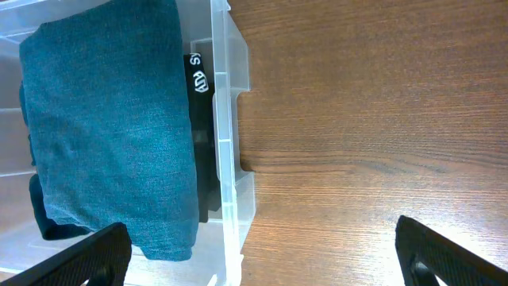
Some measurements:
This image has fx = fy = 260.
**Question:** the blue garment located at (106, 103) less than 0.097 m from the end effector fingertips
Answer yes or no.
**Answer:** no

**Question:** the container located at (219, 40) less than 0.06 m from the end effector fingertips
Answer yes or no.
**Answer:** no

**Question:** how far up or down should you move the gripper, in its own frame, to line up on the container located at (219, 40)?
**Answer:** up by 0.060 m

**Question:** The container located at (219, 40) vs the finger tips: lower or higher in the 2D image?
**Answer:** higher

